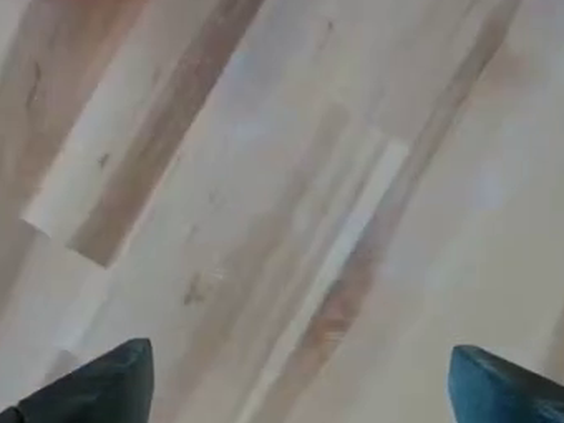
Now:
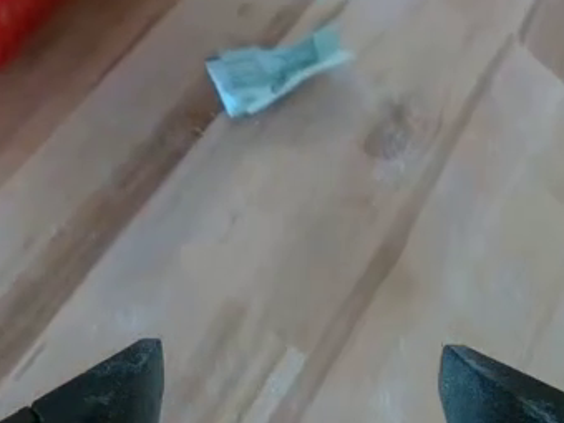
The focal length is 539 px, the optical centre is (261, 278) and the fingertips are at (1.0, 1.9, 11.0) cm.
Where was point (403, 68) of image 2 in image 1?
out of view
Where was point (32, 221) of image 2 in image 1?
[157, 56]
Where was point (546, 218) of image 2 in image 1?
out of view
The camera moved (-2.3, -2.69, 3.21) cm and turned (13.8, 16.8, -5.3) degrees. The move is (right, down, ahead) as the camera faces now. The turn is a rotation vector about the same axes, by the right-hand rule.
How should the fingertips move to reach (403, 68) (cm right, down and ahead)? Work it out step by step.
Match in image 1: out of view, so can't triangulate
Estimated depth ≈ 25.9 cm
Right of the camera = (x - centre x) × depth / focal length = (403 - 261) × 25.9 / 539 = 6.8 cm
Down from the camera = (y - centre y) × depth / focal length = (68 - 278) × 25.9 / 539 = -10.1 cm
From the fingertips = (right, down, depth) - fingertips = (6.8, -10.1, 25.9) - (1.0, 1.9, 11.0) = (5.8, -12.0, 14.9) cm
Is that point where the fingertips would close? no
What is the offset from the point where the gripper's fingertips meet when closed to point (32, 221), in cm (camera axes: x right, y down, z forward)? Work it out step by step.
Match in image 1: (157, 56)
Lens distortion: small
Without the rotation = (157, 56) rotated by (-13.8, -16.8, 5.3) degrees = (9, 167)
Shift in y = 167 - 221 = -54 px
Pixels from centre = 167 - 278 = -111 px
Depth = (focal length × move down - pixels from centre × move ahead) / shift = (539 × (-2.69) - (-111) × 3.21) / (-54) = (-1449.91 - (-356.31)) / (-54) = -1093.6 / (-54) = 20.3 cm
Right of the camera = (x - centre x) × depth / focal length = (32 - 261) × 20.3 / 539 = -8.6 cm
Down from the camera = (y - centre y) × depth / focal length = (221 - 278) × 20.3 / 539 = -2.1 cm
From the fingertips = (right, down, depth) - fingertips = (-8.6, -2.1, 20.3) - (1.0, 1.9, 11.0) = (-9.6, -4.0, 9.3) cm
Is that point where the fingertips would close? no
